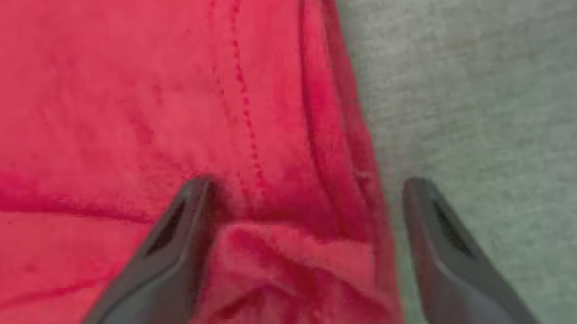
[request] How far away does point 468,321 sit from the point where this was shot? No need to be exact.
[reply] Roughly 7 cm.
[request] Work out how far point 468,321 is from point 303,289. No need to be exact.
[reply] Roughly 4 cm.
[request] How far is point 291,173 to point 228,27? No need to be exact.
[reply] Roughly 3 cm.
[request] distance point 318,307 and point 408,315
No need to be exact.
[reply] Roughly 2 cm.
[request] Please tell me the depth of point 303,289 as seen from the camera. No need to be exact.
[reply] Roughly 10 cm.
